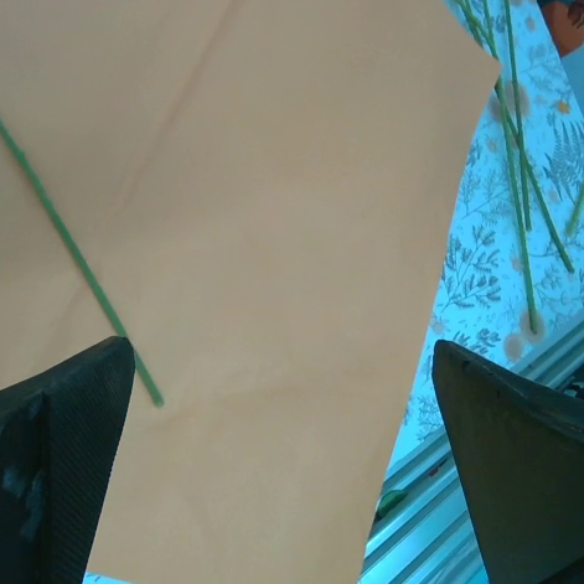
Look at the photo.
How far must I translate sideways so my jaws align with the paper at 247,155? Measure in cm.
Approximately 2.8 cm left.
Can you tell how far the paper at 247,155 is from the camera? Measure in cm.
The camera is 38.3 cm from the paper at 247,155.
